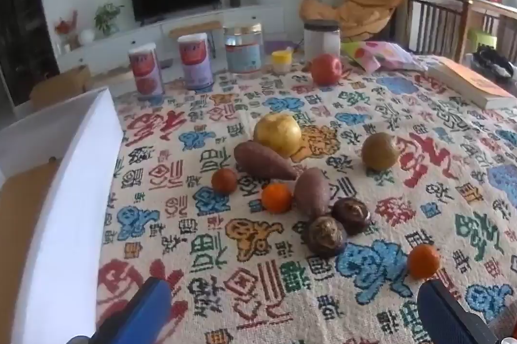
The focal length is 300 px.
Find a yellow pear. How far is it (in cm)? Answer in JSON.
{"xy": [276, 131], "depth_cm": 37.5}
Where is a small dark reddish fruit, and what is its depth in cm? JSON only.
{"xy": [351, 212], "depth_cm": 30.5}
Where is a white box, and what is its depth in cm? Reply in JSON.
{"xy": [79, 131], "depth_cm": 30.5}
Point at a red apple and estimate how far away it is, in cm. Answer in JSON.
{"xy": [326, 66], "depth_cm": 55.9}
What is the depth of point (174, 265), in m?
0.285
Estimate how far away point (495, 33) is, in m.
2.301
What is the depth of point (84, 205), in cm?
28.1
